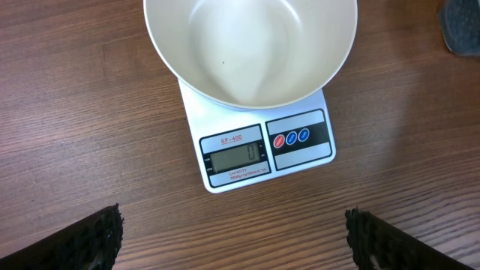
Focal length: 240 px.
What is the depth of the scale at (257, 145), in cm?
26.3
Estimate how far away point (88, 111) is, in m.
0.27
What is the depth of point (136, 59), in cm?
27.7
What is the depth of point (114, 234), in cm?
9.0
